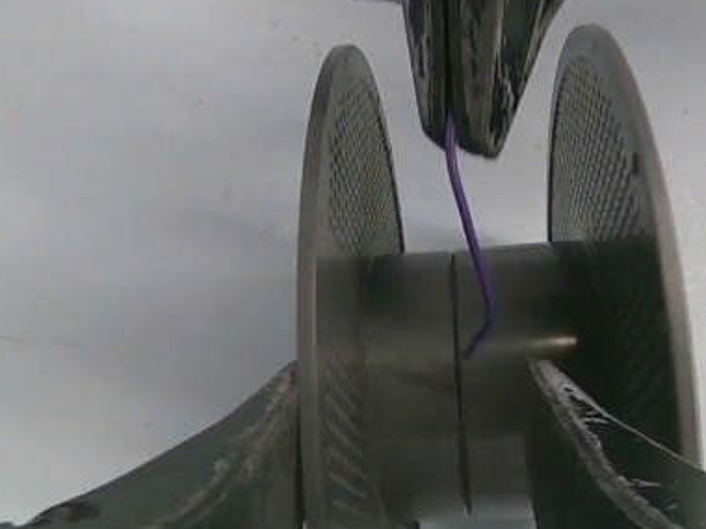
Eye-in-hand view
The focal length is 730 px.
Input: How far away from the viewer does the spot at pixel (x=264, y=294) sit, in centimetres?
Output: approximately 34.8 cm
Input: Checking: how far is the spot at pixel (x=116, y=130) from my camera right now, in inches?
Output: approximately 15.3 in
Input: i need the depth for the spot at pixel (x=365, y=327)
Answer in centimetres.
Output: approximately 19.1 cm
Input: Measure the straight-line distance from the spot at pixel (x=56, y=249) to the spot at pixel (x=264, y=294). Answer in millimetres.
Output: approximately 110 mm
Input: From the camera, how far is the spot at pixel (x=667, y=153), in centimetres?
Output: approximately 33.1 cm
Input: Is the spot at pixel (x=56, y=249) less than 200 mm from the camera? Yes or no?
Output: no
